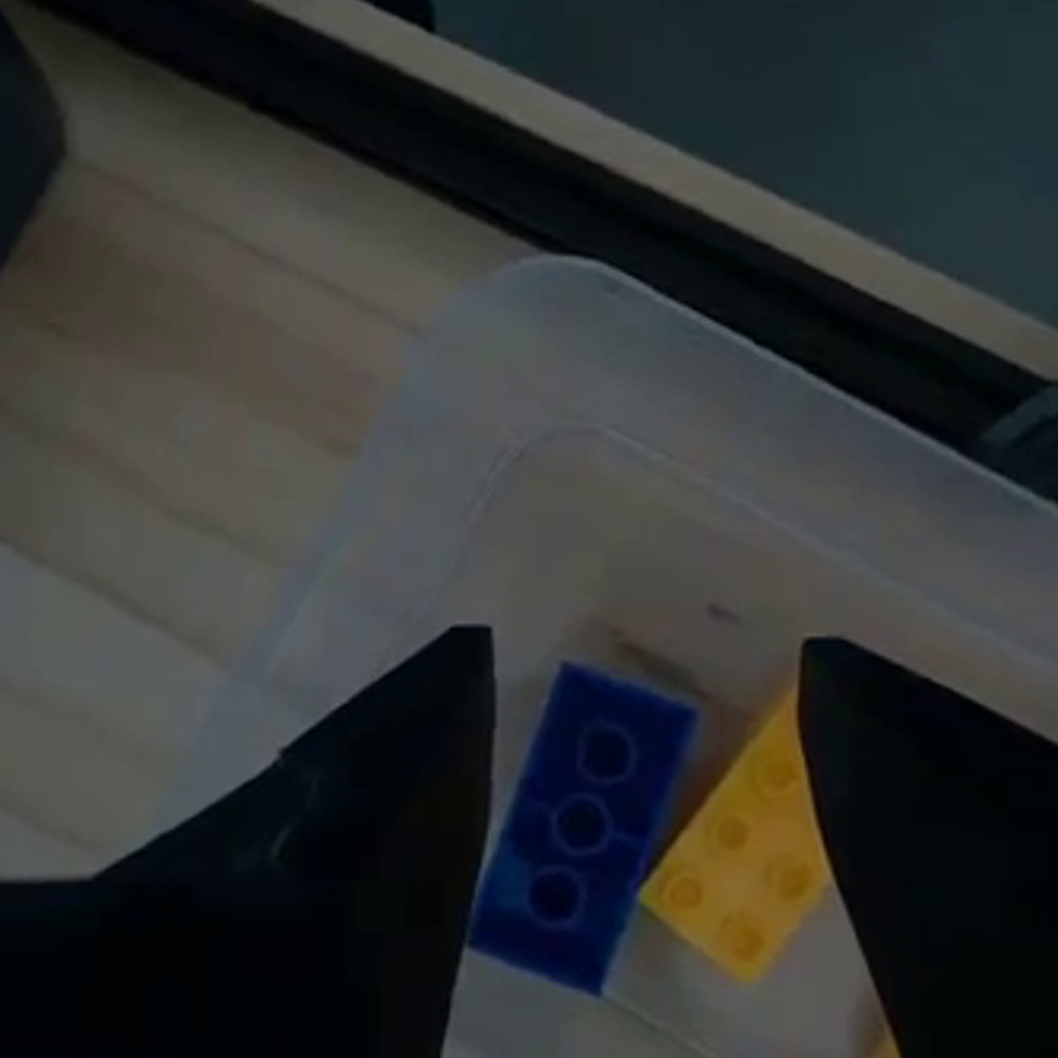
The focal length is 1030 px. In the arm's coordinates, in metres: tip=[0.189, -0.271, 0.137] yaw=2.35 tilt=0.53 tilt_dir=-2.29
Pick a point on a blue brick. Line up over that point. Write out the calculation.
Blue brick: pixel (609, 742)
Going straight down, the gripper lands at: (629, 670)
Gap right in the image ≈ -0.005 m
Gap up in the image ≈ -0.016 m
Image right, in the arm's axes = (cos(yaw), sin(yaw)) = (cos(2.35), sin(2.35)) = (-0.703, 0.711)
Image up, in the arm's axes = (-sin(yaw), cos(yaw)) = (-0.711, -0.703)
Move = gap right × image right + gap up × image up = -0.005 × (-0.703, 0.711) + (-0.016) × (-0.711, -0.703) = (0.015, 0.008) m
New position = tip + move = (0.189, -0.271) + (0.015, 0.008) = (0.204, -0.263) m
Distance to move = √(0.015² + 0.008²) = 0.017 m
Already lined up (within 0.02 m)? 0.017 < 0.02, so yes
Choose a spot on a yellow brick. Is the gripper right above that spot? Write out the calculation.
Yellow brick: pixel (736, 882)
Going straight down, the gripper lands at: (629, 670)
Gap right in the image ≈ 0.022 m
Gap up in the image ≈ -0.046 m
Image right, in the arm's axes = (cos(yaw), sin(yaw)) = (cos(2.35), sin(2.35)) = (-0.703, 0.711)
Image up, in the arm's axes = (-sin(yaw), cos(yaw)) = (-0.711, -0.703)
Move = gap right × image right + gap up × image up = 0.022 × (-0.703, 0.711) + (-0.046) × (-0.711, -0.703) = (0.017, 0.048) m
New position = tip + move = (0.189, -0.271) + (0.017, 0.048) = (0.206, -0.223) m
Distance to move = √(0.017² + 0.048²) = 0.051 m
Lined up (within 0.02 m)? 0.051 ≥ 0.02, so no
